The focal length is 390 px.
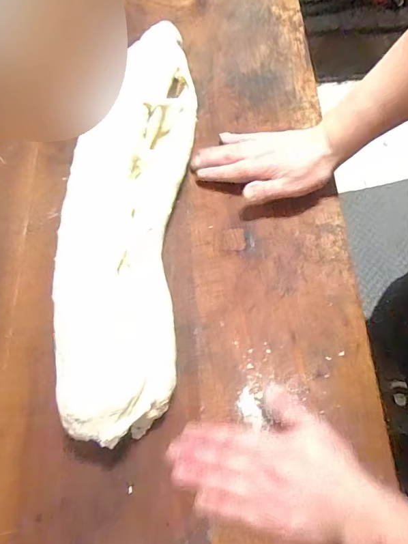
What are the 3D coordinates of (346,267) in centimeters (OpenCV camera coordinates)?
(17.2, -0.6, 47.2)

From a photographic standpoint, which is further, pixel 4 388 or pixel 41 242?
pixel 41 242

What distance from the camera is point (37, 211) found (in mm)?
517

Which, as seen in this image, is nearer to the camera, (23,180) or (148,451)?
(148,451)

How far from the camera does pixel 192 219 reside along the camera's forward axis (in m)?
0.508

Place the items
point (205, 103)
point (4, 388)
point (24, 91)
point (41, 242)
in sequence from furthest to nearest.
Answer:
point (24, 91)
point (205, 103)
point (41, 242)
point (4, 388)

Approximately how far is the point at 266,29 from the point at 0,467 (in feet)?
2.308

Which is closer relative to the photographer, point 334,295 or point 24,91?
point 334,295

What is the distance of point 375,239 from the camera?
1.359 meters

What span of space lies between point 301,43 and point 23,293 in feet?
1.801

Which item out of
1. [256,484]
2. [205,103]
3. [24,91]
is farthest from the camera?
[24,91]

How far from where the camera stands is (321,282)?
1.536 feet

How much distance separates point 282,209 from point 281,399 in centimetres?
23.5

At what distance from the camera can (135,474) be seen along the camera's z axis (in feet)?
1.299

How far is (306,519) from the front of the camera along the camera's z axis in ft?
1.136

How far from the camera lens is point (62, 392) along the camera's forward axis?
1.197ft

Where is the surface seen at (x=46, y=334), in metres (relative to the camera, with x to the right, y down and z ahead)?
(-0.180, 0.072, 0.448)

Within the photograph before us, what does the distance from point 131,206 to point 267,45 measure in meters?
0.364

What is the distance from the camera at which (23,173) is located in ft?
1.786

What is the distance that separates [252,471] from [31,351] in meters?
0.269

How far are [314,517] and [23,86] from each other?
1020mm

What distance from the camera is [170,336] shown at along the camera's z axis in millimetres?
410

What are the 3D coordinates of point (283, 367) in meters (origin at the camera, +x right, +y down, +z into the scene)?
(0.088, 0.106, 0.432)
